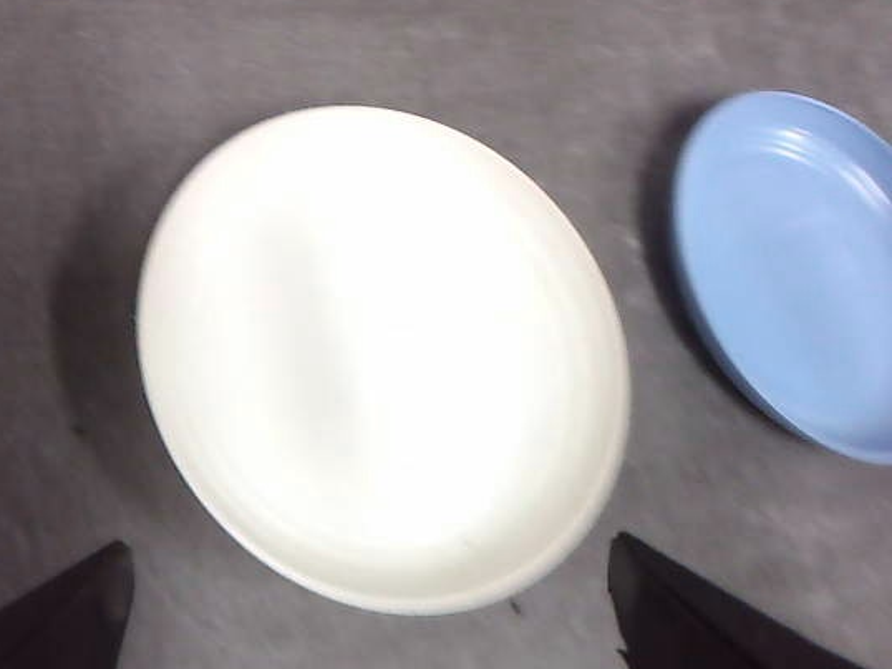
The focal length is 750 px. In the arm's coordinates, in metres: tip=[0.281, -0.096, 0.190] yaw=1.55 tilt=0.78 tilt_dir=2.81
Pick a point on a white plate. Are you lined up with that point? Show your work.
White plate: at (378, 352)
Where the gripper would land, going straight down: (241, 624)
Error right in the image ≈ 0.050 m
Error up in the image ≈ 0.110 m
Image right, in the arm's axes = (cos(yaw), sin(yaw)) = (cos(1.55), sin(1.55)) = (0.021, 1.000)
Image up, in the arm's axes = (-sin(yaw), cos(yaw)) = (-1.000, 0.021)
Move = error right × image right + error up × image up = 0.050 × (0.021, 1.000) + 0.110 × (-1.000, 0.021) = (-0.109, 0.052) m
Target = tip + move = (0.281, -0.096) + (-0.109, 0.052) = (0.172, -0.044) m
Length of the move = √((-0.109)² + 0.052²) = 0.121 m
Lined up (within 0.02 m)? 0.121 ≥ 0.02, so no
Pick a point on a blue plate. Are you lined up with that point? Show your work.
Blue plate: at (793, 261)
Where the gripper would land, going straight down: (241, 624)
Error right in the image ≈ 0.282 m
Error up in the image ≈ 0.191 m
Image right, in the arm's axes = (cos(yaw), sin(yaw)) = (cos(1.55), sin(1.55)) = (0.021, 1.000)
Image up, in the arm's axes = (-sin(yaw), cos(yaw)) = (-1.000, 0.021)
Move = error right × image right + error up × image up = 0.282 × (0.021, 1.000) + 0.191 × (-1.000, 0.021) = (-0.185, 0.286) m
Target = tip + move = (0.281, -0.096) + (-0.185, 0.286) = (0.096, 0.190) m
Length of the move = √((-0.185)² + 0.286²) = 0.341 m
Lined up (within 0.02 m)? 0.341 ≥ 0.02, so no
